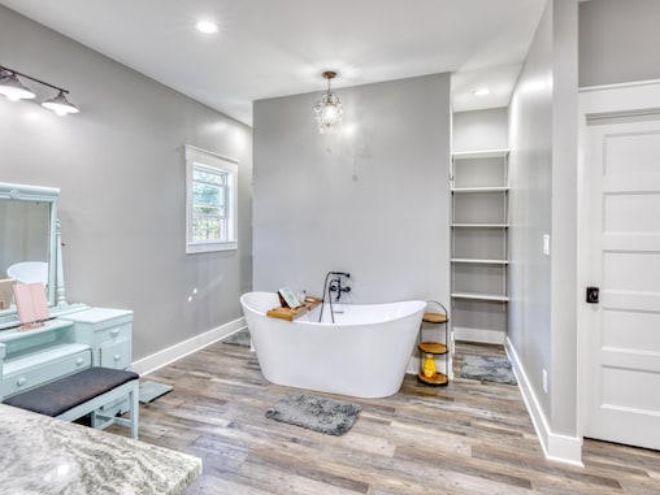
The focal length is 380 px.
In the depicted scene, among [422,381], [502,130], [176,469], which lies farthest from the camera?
[502,130]

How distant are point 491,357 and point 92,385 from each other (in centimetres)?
375

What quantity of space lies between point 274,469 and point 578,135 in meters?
2.65

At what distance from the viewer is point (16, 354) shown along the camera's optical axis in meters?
2.25

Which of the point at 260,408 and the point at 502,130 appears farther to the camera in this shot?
the point at 502,130

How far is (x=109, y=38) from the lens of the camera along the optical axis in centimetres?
273

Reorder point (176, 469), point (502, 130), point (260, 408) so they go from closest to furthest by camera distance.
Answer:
1. point (176, 469)
2. point (260, 408)
3. point (502, 130)

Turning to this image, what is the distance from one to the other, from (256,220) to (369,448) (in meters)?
2.61

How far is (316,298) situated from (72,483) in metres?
3.34

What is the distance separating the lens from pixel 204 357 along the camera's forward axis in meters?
4.00

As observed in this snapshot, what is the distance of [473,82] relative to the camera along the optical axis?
390 centimetres

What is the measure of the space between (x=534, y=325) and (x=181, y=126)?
12.2ft

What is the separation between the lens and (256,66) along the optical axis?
10.9 feet

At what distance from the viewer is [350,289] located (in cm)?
393

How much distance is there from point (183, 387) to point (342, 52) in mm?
3105

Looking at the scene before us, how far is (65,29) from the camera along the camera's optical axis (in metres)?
2.59

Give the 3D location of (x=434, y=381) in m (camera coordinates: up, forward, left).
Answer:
(-1.17, 3.48, -0.90)

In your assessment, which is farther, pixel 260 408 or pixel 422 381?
pixel 422 381

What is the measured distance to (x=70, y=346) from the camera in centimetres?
244

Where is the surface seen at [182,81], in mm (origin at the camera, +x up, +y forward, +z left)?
(1624, 3589, 1446)

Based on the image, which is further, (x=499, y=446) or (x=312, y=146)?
(x=312, y=146)

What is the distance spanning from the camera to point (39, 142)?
8.29 feet

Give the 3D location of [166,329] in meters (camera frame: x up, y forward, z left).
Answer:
(-0.83, 3.81, 1.67)
